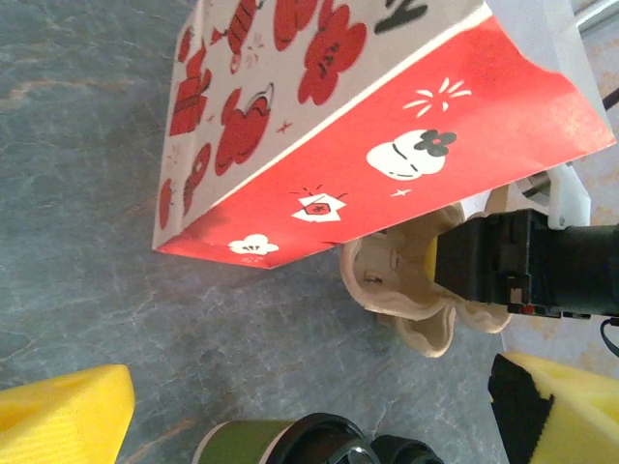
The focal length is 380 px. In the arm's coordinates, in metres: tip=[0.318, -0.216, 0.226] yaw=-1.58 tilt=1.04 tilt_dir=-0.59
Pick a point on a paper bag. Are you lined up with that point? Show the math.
Paper bag: at (330, 121)
Going straight down, the gripper lands at: (91, 374)
Gap right in the picture ≈ 0.023 m
Gap up in the picture ≈ 0.093 m
Picture right, in the arm's axes = (cos(yaw), sin(yaw)) = (cos(-1.58), sin(-1.58)) = (-0.009, -1.000)
Picture up, in the arm's axes = (-sin(yaw), cos(yaw)) = (1.000, -0.009)
Move = gap right × picture right + gap up × picture up = 0.023 × (-0.009, -1.000) + 0.093 × (1.000, -0.009) = (0.093, -0.024) m
Goal = tip + move = (0.318, -0.216) + (0.093, -0.024) = (0.411, -0.240) m
Length of the move = √(0.093² + (-0.024)²) = 0.096 m
Lined up (within 0.02 m)? 0.096 ≥ 0.02, so no
